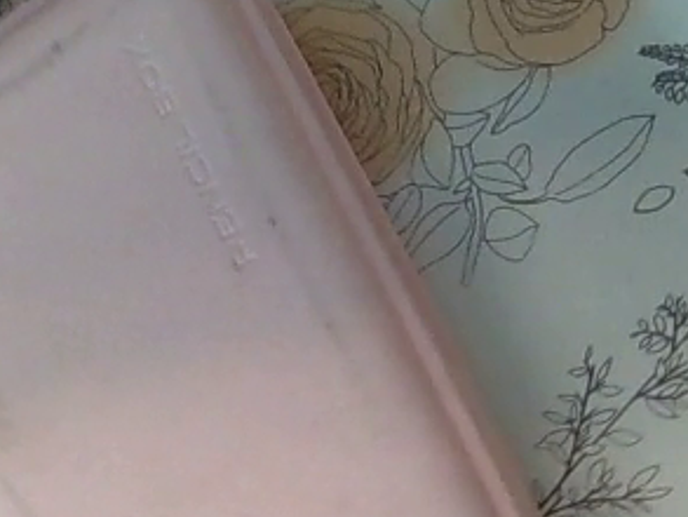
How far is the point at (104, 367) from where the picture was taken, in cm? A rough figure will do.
15 cm
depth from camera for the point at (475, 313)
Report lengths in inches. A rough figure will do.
7 in
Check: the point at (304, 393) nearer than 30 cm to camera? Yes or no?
yes
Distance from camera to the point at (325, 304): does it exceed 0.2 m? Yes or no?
no
